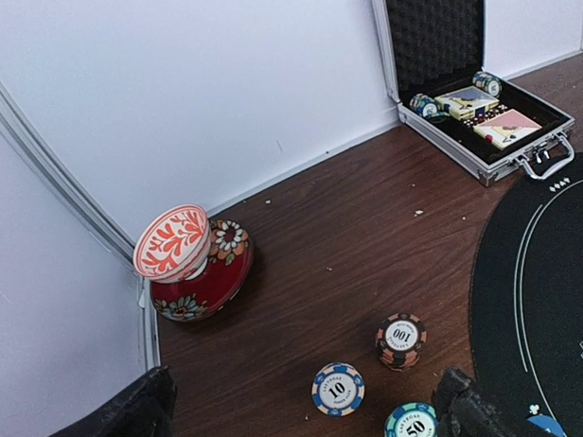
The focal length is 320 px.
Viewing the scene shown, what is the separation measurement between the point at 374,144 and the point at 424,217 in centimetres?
16.9

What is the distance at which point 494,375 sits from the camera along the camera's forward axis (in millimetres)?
212

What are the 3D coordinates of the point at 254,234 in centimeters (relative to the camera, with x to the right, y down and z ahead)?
(-5.1, 2.1, 43.1)

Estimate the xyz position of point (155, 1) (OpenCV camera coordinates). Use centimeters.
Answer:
(-16.5, -26.3, 30.1)

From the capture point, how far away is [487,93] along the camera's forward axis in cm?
44.3

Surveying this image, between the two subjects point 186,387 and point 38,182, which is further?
point 38,182

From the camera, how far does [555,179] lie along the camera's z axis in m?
0.312

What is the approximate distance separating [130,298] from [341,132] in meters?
0.438

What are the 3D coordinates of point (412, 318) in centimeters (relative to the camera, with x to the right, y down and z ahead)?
(9.9, 8.2, 24.1)

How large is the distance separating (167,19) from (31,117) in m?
0.231

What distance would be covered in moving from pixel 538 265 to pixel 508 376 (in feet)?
0.406

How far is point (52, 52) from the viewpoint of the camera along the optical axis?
288 mm

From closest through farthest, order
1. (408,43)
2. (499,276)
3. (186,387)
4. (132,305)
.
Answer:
(499,276)
(186,387)
(408,43)
(132,305)

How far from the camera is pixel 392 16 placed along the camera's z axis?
0.364m

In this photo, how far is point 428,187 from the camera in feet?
1.255

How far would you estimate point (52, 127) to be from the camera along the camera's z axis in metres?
0.346

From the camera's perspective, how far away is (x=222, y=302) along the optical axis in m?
0.344

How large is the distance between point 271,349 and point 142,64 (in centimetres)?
37.4

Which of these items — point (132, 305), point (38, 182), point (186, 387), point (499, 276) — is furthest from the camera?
point (132, 305)

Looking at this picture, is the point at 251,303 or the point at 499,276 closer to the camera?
the point at 499,276

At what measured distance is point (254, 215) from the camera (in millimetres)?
457

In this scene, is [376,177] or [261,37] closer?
[261,37]

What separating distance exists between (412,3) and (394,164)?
0.784 ft
